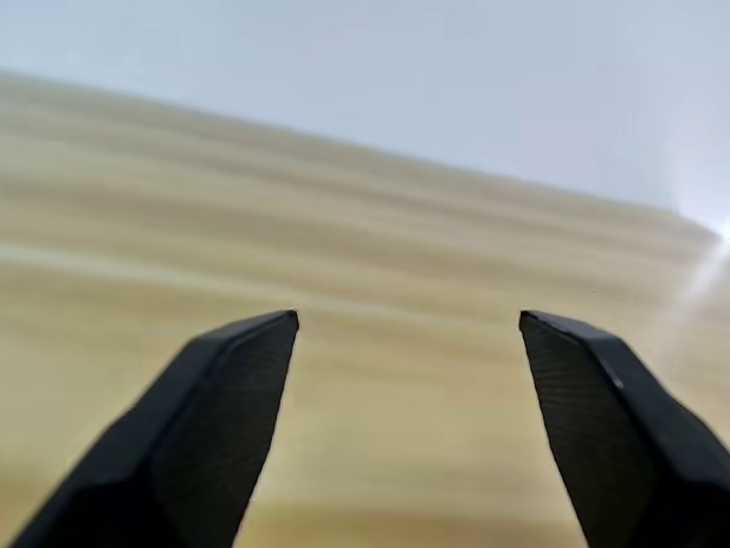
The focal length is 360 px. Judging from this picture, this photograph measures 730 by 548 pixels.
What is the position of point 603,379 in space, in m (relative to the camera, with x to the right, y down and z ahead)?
(0.041, 0.018, 0.060)

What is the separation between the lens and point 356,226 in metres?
0.332

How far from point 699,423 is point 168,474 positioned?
8.0 cm

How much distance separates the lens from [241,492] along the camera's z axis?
70mm

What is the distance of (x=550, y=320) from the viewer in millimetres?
83

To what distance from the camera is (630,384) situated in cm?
5.8

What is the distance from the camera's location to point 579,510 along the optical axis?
65mm

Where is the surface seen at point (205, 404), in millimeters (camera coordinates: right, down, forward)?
(-27, 22, 60)

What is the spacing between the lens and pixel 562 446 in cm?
7.2

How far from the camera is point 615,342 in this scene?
6.7 cm

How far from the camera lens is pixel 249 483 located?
2.87 inches

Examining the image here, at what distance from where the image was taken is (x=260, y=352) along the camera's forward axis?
7.9 cm

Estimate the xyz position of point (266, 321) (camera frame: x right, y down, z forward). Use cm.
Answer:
(-2.3, 1.1, 8.3)
